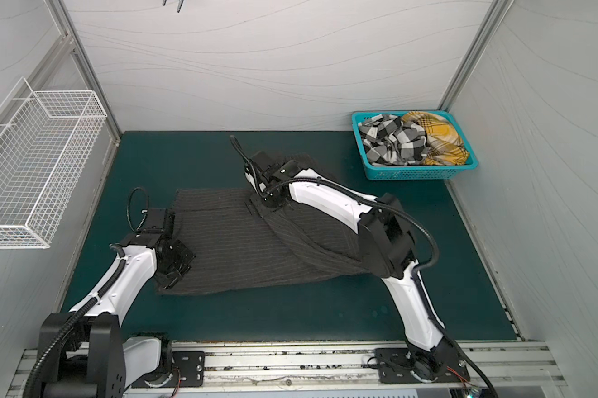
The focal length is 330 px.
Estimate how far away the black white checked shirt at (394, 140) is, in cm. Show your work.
Opposite edges: (394, 115), (394, 165)
True span ≈ 16.4 cm
Apparent span = 165 - 115 = 50 px
Distance from the camera = focal length * true span / apparent span = 330 * 16.4 / 50 = 108.2 cm
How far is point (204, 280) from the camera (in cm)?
88.4
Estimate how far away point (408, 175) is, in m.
1.07
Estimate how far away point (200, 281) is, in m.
0.89
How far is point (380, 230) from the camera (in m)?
0.55
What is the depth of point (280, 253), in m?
0.94
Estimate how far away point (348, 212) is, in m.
0.60
